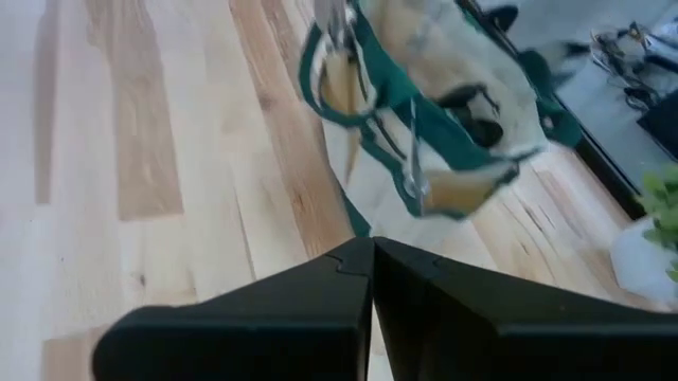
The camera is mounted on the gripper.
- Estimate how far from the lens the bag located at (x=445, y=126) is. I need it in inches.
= 7.9
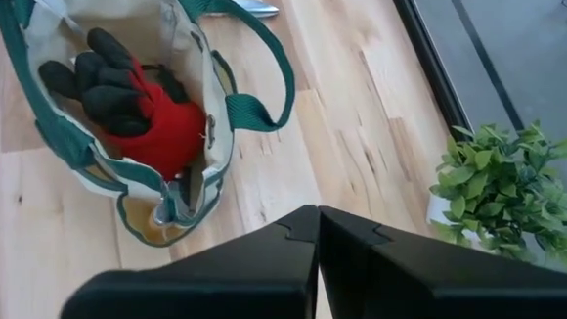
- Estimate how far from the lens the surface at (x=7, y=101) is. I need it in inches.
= 12.8
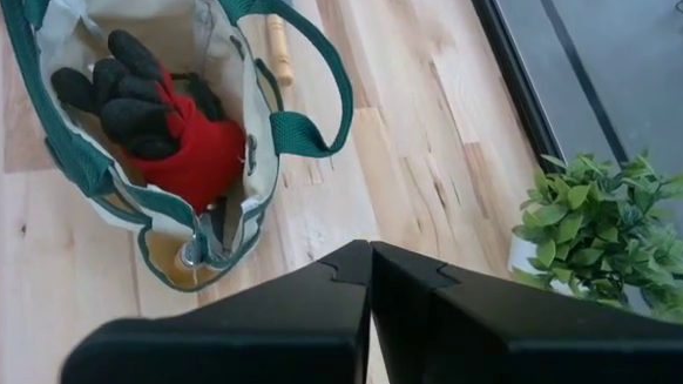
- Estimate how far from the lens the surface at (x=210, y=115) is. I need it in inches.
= 13.8
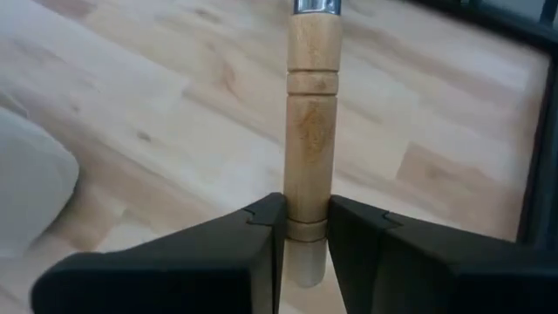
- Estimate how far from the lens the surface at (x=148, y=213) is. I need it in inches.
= 9.1
